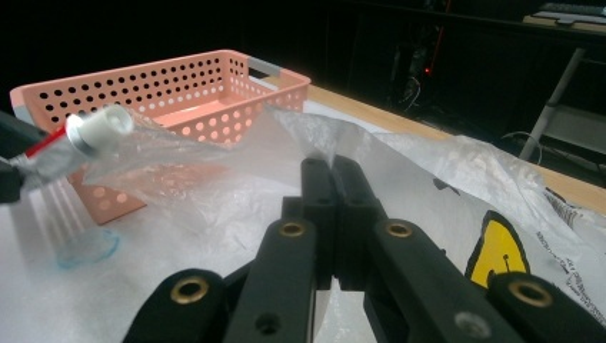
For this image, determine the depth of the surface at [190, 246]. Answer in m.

The surface at [190, 246] sits about 0.277 meters away.

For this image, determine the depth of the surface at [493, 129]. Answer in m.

The surface at [493, 129] sits about 1.649 meters away.

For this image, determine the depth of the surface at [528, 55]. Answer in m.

The surface at [528, 55] sits about 1.405 meters away.

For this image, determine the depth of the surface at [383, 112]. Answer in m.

The surface at [383, 112] sits about 0.558 meters away.

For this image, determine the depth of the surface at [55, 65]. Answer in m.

The surface at [55, 65] sits about 0.773 meters away.

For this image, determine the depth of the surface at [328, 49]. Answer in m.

The surface at [328, 49] sits about 1.566 meters away.

